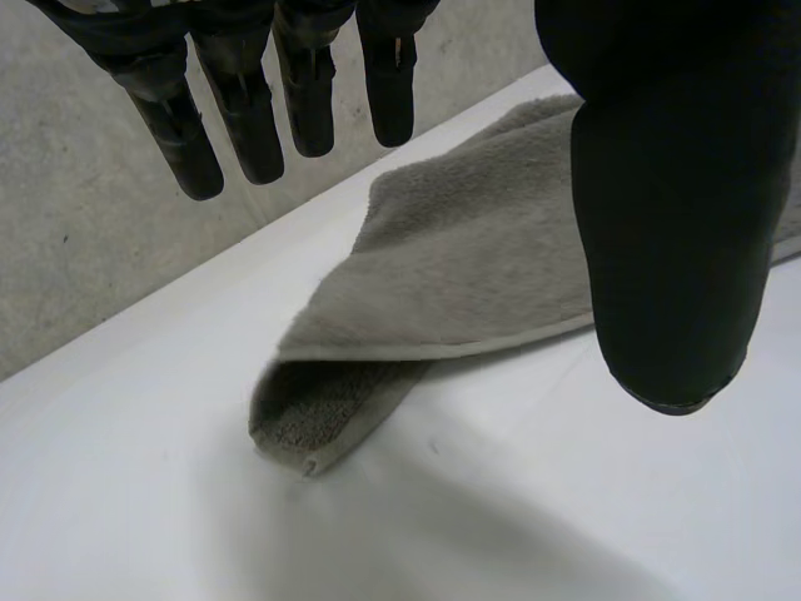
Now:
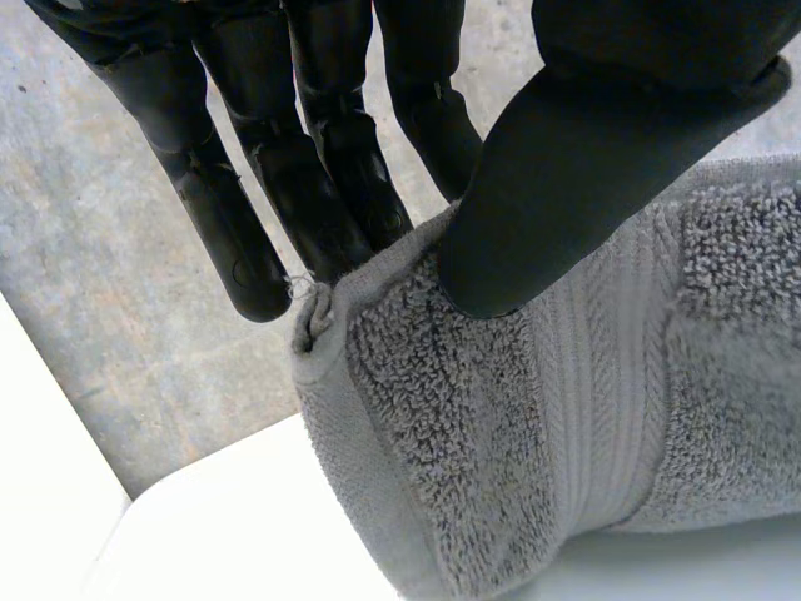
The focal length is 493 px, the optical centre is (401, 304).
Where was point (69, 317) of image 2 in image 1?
out of view
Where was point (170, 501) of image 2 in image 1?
out of view
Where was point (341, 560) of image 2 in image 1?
[40, 496]
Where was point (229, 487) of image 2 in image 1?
out of view
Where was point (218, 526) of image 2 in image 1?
out of view
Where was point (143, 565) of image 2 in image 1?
out of view
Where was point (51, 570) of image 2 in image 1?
out of view
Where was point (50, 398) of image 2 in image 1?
out of view
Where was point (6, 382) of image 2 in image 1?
out of view
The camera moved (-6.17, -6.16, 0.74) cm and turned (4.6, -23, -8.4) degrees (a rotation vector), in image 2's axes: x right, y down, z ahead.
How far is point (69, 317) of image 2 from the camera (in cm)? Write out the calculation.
Match in image 1: out of view, so can't triangulate
Estimated depth ~ 57.8 cm
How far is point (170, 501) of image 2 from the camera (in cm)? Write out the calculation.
Match in image 1: out of view, so can't triangulate
Estimated depth ~ 55.2 cm
